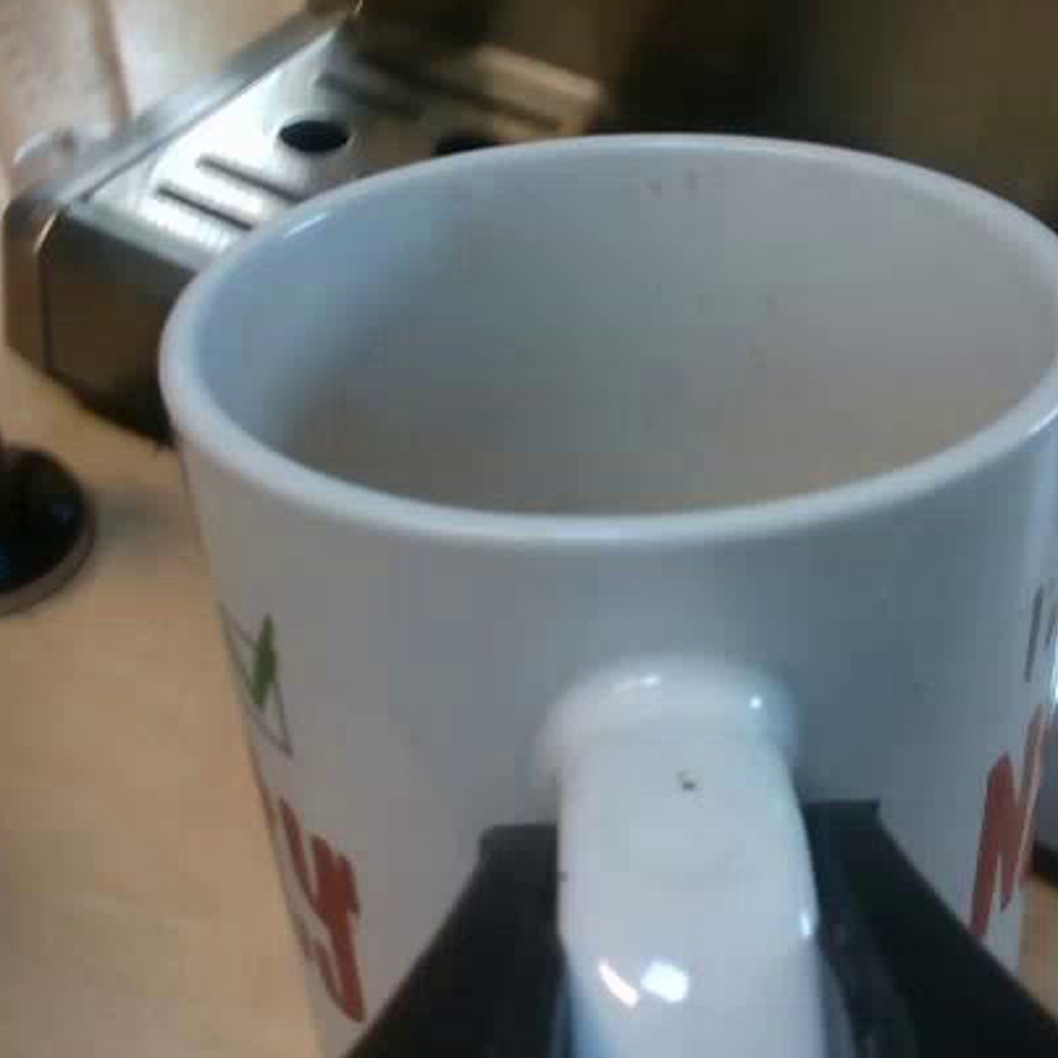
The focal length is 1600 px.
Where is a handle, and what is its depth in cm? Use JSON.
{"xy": [683, 851], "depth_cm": 9.8}
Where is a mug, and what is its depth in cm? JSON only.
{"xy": [636, 471], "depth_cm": 18.8}
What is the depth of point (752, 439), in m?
0.186
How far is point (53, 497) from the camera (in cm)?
39.2
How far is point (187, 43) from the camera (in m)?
0.567
